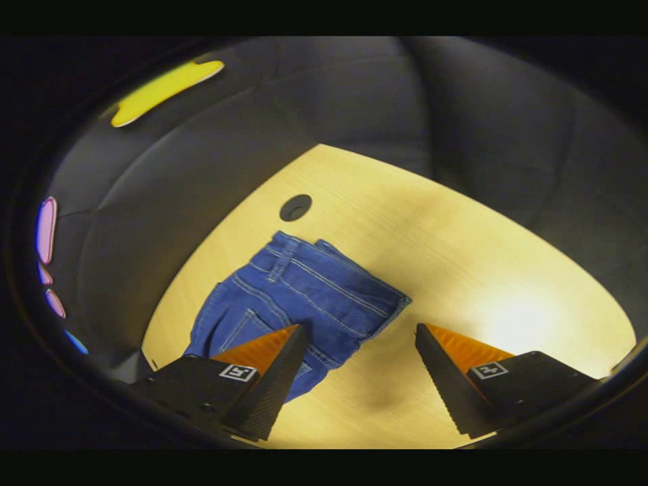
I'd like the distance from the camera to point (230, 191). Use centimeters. 38 cm
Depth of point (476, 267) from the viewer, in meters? 0.17 m
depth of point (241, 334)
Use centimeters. 22 cm
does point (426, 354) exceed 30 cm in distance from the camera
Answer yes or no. No
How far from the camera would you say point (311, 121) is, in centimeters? 36 cm
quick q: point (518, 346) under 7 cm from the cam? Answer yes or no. No
